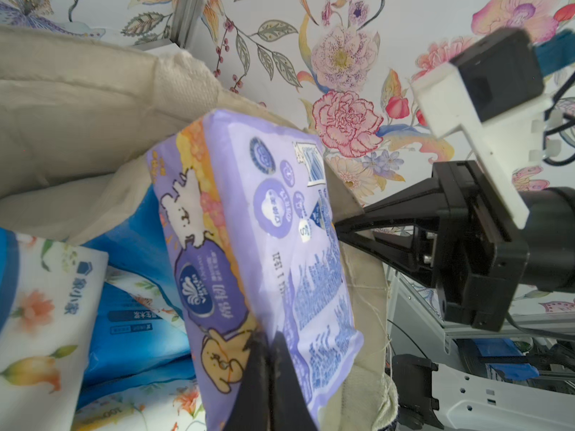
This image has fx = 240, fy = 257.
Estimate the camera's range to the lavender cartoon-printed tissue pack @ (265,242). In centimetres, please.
8.5cm
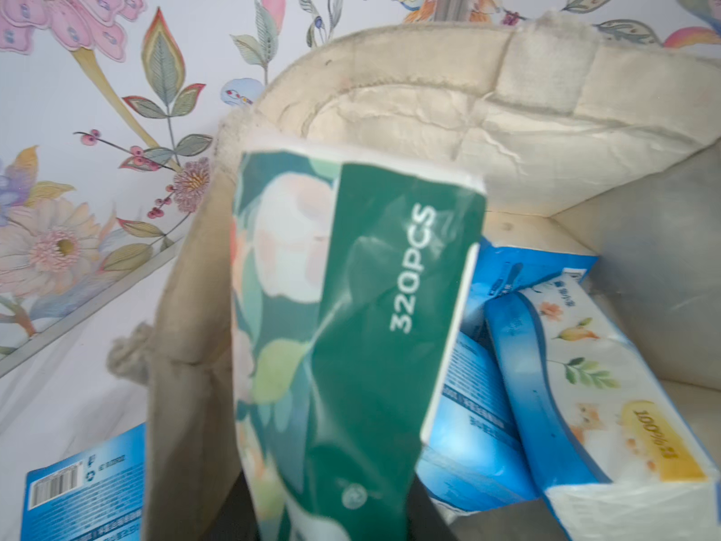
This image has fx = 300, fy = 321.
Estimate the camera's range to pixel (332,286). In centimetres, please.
5.5cm
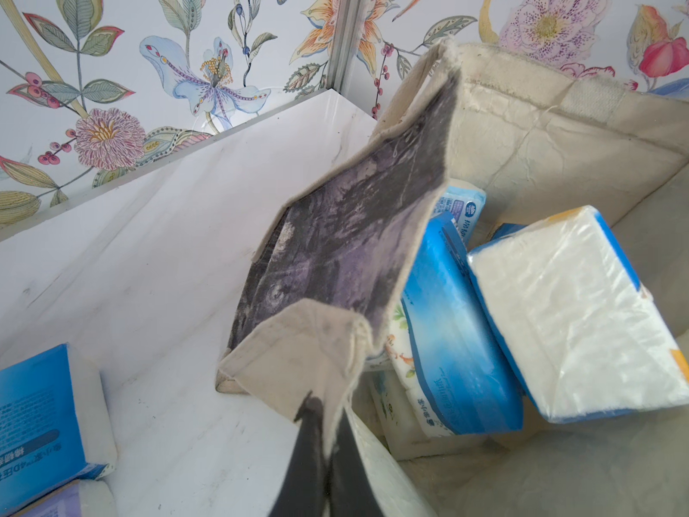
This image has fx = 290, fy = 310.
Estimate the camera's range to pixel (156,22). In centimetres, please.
34.7cm
